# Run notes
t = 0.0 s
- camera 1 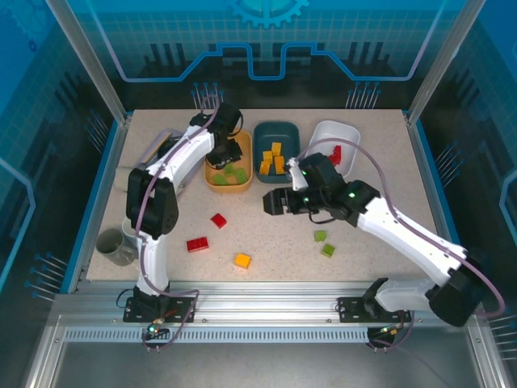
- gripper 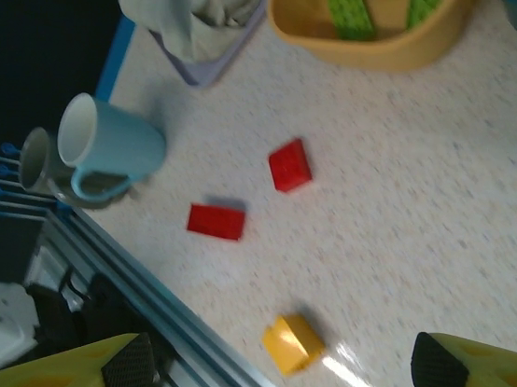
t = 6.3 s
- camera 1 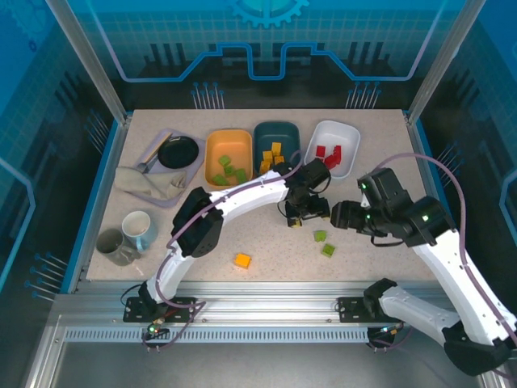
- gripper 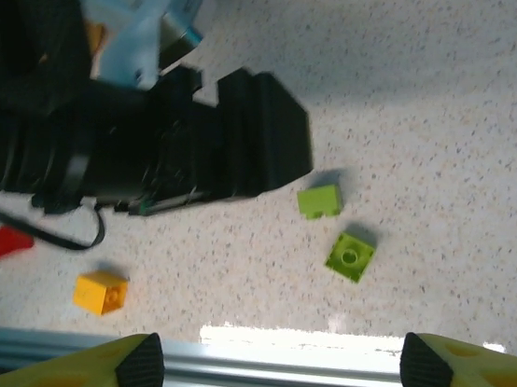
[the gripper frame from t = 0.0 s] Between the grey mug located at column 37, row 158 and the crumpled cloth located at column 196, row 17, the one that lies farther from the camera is the grey mug.
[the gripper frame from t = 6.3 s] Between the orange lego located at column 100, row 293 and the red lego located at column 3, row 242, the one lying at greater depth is the red lego.
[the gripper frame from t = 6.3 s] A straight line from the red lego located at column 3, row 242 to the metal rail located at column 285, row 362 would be 349 millimeters long.
